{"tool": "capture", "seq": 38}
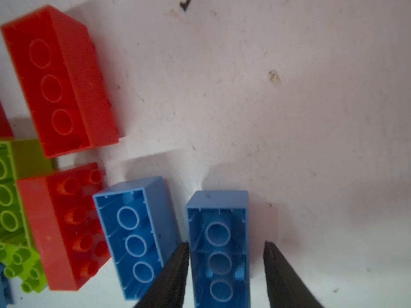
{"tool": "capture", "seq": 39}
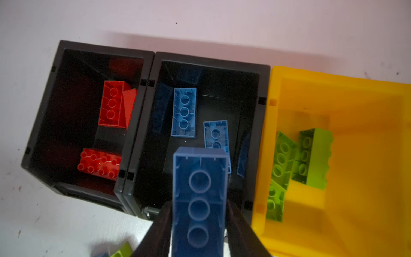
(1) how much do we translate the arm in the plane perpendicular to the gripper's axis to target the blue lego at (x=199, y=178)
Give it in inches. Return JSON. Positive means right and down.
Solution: {"right_in": 0.1, "down_in": -0.9}
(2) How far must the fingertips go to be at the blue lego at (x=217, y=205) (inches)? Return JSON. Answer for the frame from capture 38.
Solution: {"result_in": 1.0}
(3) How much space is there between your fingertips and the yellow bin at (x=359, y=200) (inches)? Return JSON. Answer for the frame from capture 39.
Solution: {"result_in": 6.8}
